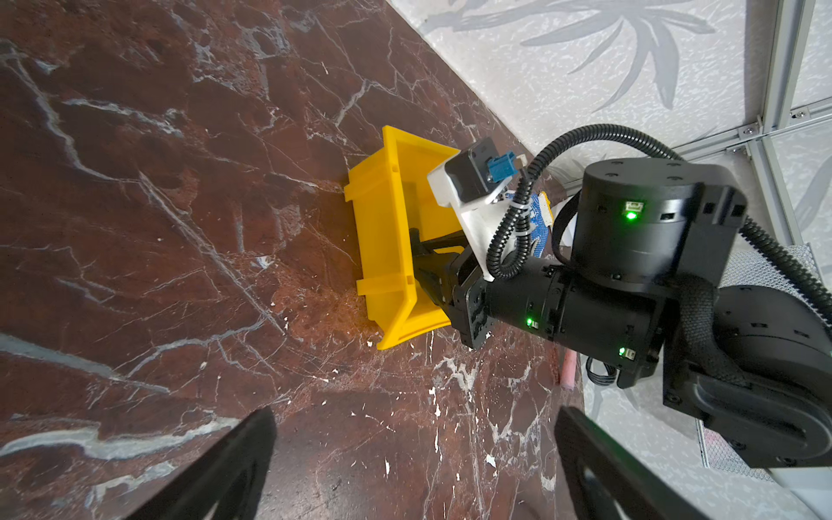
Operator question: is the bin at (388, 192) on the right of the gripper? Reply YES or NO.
NO
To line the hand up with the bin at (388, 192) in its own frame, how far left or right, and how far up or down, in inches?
left 0.9 in, up 0.9 in
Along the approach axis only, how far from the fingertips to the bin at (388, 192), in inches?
7.3 in
